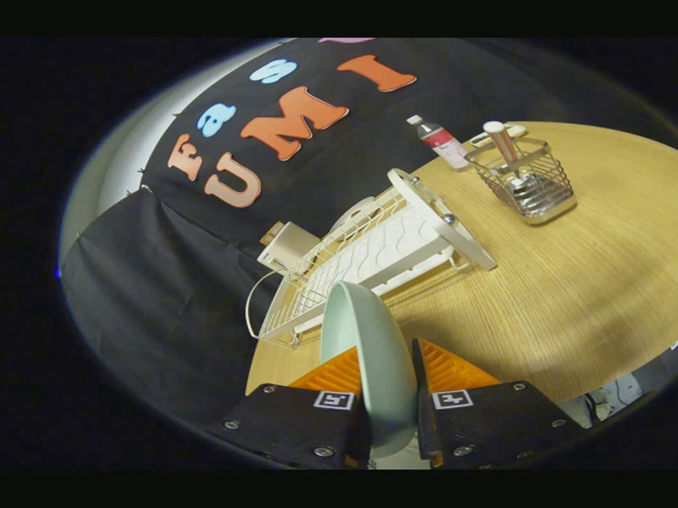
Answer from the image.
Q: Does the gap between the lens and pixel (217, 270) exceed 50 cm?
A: yes
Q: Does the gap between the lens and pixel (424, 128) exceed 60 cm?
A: no
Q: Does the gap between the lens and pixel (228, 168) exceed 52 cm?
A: yes
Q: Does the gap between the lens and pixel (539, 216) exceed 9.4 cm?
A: yes
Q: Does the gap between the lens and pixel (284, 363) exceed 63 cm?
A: no
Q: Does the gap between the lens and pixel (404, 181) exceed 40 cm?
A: no
